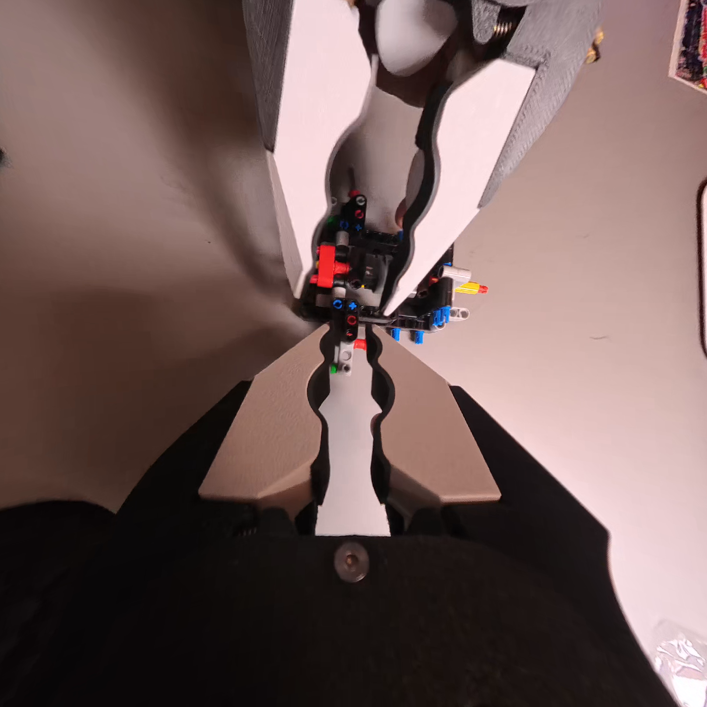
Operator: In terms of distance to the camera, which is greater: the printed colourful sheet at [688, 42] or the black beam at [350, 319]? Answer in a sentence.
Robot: I think the printed colourful sheet.
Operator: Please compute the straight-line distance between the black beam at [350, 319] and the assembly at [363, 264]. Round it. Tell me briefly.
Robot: Straight line: 0.03 m.
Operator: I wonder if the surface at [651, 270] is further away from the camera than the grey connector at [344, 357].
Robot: Yes
